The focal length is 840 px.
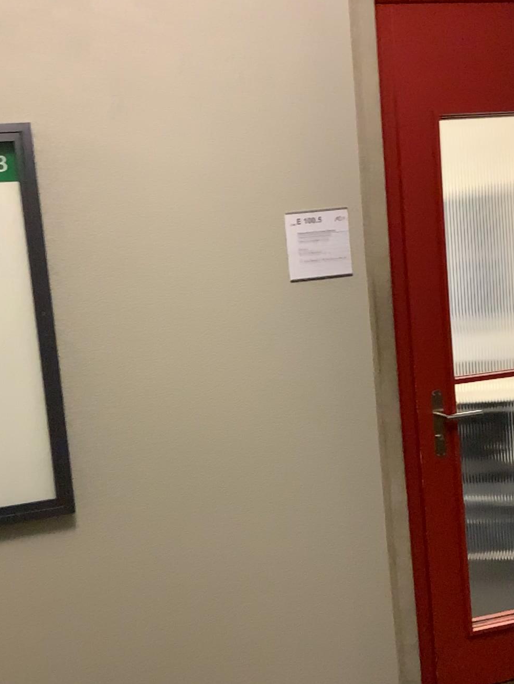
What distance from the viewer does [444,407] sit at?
2868 mm

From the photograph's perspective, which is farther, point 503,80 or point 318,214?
point 503,80

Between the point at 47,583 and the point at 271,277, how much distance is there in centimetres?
115

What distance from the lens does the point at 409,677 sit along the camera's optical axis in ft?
9.13

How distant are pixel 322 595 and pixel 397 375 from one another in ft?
2.50

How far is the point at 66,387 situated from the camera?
243 cm

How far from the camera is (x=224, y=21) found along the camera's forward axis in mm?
2522

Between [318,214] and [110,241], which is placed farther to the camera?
[318,214]

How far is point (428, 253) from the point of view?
9.30 feet

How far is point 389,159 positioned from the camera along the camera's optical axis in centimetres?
277

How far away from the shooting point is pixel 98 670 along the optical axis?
250 cm

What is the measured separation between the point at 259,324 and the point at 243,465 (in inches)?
17.5

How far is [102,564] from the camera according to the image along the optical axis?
2488 millimetres

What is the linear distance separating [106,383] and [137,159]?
0.67 metres

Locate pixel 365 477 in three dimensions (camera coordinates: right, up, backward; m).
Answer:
(0.35, -0.44, -2.74)

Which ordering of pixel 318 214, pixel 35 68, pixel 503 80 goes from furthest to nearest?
pixel 503 80
pixel 318 214
pixel 35 68

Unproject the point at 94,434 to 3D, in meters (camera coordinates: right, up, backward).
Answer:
(-0.48, -0.28, -2.46)

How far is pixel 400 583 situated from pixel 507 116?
63.1 inches

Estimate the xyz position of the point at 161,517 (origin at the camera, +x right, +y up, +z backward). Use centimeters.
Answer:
(-29, -54, -254)

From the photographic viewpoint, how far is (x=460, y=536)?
2904 millimetres

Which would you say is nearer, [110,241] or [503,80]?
[110,241]

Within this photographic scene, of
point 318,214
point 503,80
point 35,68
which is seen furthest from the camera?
point 503,80

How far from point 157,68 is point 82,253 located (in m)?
0.59
